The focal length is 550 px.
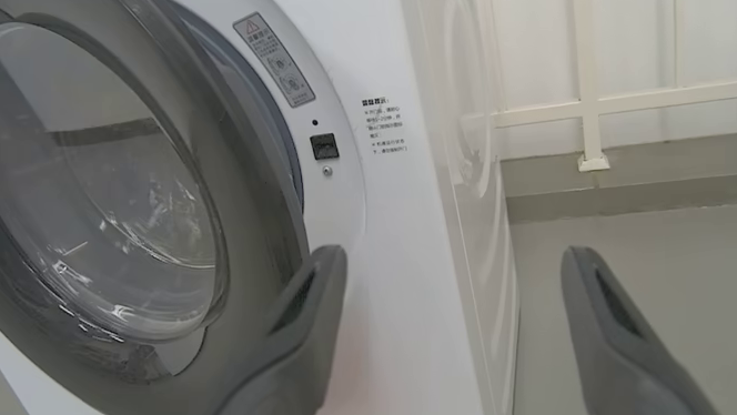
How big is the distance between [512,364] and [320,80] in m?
0.480

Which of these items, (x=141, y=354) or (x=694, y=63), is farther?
(x=694, y=63)

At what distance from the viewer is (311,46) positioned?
0.408 meters

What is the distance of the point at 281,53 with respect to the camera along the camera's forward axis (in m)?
0.436

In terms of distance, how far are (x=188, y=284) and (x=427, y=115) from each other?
316mm

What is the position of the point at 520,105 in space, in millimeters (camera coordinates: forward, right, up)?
(1201, 341, 232)

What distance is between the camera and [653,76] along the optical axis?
3.636ft

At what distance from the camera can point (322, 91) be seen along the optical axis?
0.439 metres

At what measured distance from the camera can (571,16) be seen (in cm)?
109.0

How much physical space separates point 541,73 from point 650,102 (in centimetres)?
24.2

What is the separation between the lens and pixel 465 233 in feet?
1.636

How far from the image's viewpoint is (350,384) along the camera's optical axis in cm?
55.1

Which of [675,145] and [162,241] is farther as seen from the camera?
[675,145]

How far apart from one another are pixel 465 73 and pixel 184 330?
37.9cm

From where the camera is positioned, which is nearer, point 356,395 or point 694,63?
point 356,395

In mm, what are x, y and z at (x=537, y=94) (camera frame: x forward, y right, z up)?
(1187, 379, 255)

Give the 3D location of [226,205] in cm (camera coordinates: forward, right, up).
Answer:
(39.5, -9.8, 0.2)

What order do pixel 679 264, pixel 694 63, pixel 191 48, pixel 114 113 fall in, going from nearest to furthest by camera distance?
pixel 191 48 → pixel 114 113 → pixel 679 264 → pixel 694 63

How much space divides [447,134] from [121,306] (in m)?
0.381

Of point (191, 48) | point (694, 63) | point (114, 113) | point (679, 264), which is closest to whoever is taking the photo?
point (191, 48)

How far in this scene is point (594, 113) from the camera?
3.568 ft

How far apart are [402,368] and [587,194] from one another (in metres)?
0.724

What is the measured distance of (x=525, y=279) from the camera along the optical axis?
3.087 feet
